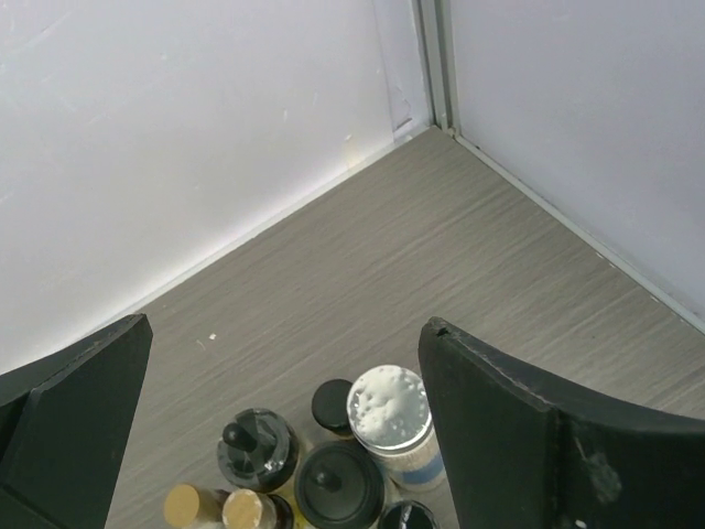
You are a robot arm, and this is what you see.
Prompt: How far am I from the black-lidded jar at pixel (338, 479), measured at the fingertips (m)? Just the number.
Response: 0.226

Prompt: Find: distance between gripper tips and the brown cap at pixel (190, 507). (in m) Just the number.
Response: 0.229

